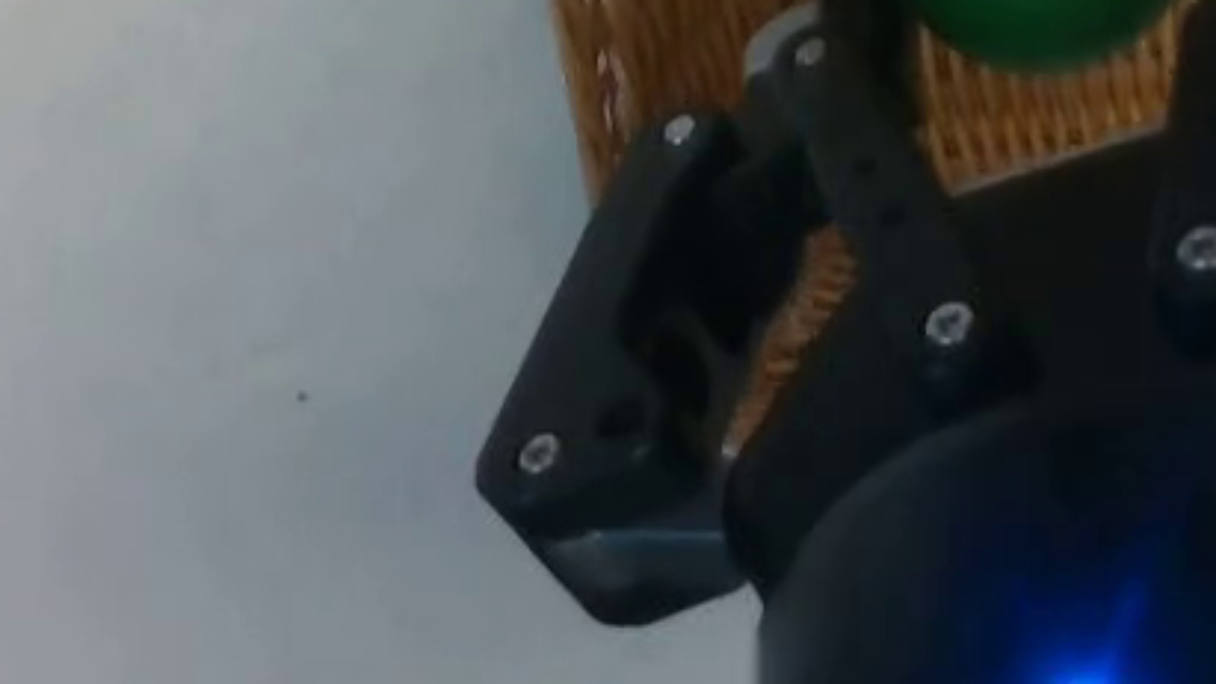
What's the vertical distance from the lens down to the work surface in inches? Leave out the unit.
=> 13.1
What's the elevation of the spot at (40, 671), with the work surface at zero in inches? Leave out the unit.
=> 0.0
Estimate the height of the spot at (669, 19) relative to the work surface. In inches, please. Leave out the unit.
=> 1.9
